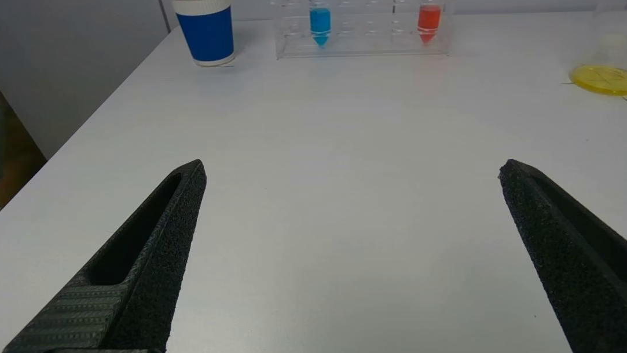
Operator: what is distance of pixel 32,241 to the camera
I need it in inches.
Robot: 11.4 inches
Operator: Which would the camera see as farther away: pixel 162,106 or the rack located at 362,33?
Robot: The rack located at 362,33
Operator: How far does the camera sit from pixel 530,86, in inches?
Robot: 17.1 inches
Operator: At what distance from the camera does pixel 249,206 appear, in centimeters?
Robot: 30.6 centimeters
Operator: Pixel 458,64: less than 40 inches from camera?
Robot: Yes
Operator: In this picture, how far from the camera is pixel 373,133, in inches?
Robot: 14.8 inches
